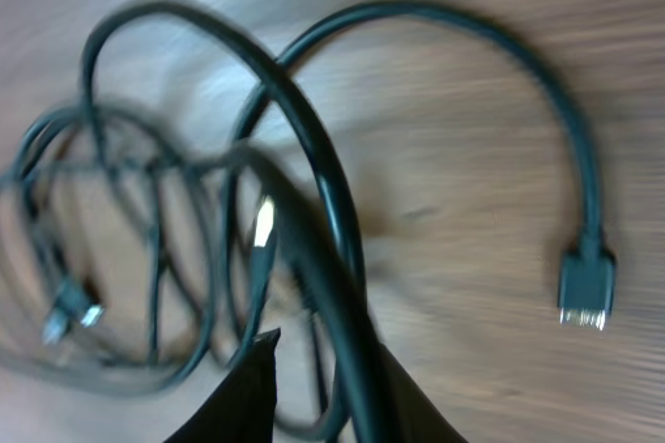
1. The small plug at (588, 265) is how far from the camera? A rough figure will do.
0.13 m
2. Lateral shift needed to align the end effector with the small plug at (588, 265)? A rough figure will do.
right: 0.08 m
